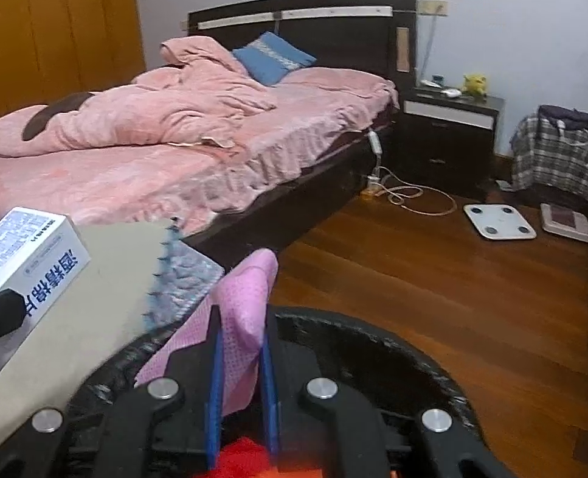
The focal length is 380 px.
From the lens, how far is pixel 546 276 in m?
1.169

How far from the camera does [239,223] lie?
1.135 metres

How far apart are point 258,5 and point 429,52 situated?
1.248m

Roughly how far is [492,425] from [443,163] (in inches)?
50.99

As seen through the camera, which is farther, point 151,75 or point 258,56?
point 258,56

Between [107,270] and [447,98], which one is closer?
[107,270]

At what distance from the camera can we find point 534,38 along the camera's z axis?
4.628ft

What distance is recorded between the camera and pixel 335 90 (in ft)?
5.808

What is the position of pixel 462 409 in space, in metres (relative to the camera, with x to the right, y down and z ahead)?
(0.138, 0.134, 0.254)

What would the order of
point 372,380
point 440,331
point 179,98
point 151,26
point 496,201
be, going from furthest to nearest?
point 151,26, point 496,201, point 179,98, point 440,331, point 372,380

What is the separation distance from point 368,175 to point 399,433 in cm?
175.8

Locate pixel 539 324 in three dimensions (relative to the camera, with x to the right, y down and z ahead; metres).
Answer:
(0.793, 0.273, 0.982)

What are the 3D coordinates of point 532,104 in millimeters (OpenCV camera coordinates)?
(1288, -677, 1578)

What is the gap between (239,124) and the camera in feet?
4.102

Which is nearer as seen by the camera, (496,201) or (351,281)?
(351,281)

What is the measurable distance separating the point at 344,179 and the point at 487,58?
1074 millimetres

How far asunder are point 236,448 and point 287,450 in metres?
0.326

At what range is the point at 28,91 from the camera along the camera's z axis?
243.4cm

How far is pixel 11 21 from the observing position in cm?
204.6

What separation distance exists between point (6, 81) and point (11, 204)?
248.6cm

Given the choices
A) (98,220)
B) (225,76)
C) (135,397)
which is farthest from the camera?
(225,76)

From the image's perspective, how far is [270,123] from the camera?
1.314 m

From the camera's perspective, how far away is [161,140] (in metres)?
1.124
